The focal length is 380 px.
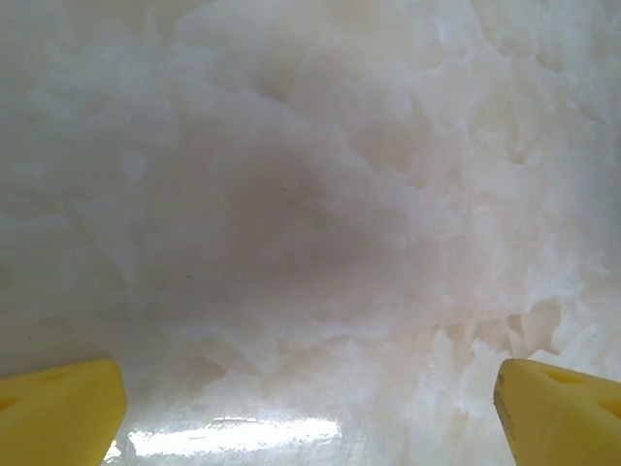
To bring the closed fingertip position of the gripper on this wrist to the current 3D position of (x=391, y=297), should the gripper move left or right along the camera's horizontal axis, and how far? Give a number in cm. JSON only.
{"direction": "right", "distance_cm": 2.9}

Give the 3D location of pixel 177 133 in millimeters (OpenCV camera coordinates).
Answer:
(-32, -26, 96)

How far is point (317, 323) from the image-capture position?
0.118 metres

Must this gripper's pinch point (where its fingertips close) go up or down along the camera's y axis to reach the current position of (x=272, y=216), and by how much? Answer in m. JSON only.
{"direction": "up", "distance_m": 0.040}

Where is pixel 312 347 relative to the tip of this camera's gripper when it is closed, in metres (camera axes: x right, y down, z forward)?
(0.002, 0.000, 0.024)

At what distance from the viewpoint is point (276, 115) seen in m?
0.108

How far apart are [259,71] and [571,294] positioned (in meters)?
0.177

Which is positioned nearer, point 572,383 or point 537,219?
point 572,383

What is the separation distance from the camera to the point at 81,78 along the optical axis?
8.6 centimetres

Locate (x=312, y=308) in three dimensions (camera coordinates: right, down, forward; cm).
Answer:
(0.3, 2.2, 11.7)

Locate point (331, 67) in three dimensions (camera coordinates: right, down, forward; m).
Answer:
(0.008, -0.051, 0.115)

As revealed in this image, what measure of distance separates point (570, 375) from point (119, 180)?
111 millimetres

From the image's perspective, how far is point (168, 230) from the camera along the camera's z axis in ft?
0.317

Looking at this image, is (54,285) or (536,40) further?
(536,40)

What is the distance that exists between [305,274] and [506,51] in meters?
0.121

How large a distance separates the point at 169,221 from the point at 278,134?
0.039 metres

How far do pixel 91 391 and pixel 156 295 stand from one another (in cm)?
2.5

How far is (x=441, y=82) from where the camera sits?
0.444ft

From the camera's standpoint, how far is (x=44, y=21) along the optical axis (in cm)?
8.2

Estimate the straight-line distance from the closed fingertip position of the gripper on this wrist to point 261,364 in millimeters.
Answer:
22

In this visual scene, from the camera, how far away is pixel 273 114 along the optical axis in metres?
0.107

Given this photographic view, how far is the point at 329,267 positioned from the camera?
0.391ft

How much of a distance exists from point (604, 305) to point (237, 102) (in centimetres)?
21.1

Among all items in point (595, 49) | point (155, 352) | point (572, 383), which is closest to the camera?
point (572, 383)

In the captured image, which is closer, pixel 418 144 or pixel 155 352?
pixel 155 352

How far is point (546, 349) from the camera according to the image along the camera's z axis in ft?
0.577

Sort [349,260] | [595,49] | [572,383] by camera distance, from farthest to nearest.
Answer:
1. [595,49]
2. [349,260]
3. [572,383]
